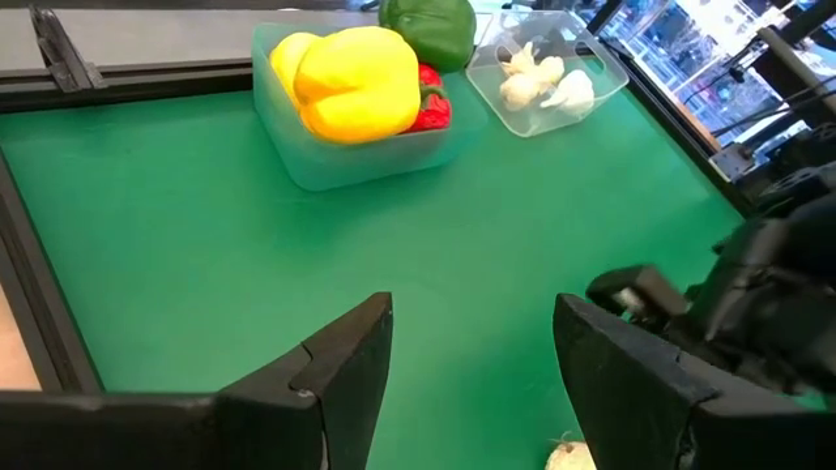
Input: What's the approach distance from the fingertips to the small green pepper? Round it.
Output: 0.30 metres.
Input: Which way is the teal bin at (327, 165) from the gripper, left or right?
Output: Left.
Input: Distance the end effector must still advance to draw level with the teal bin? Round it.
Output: 0.23 metres.
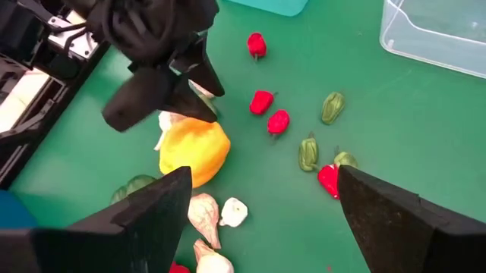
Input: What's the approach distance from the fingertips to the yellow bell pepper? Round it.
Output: 0.18 metres.
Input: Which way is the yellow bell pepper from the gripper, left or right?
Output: Left.
